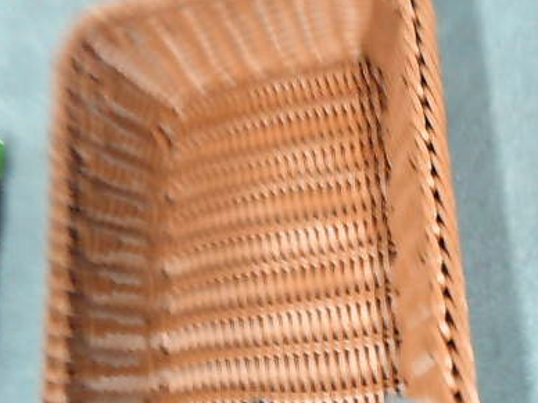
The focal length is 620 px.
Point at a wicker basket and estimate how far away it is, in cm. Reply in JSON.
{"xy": [257, 238], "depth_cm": 33.5}
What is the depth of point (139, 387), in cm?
31.6
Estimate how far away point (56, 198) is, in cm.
30.1
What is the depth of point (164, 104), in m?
0.36
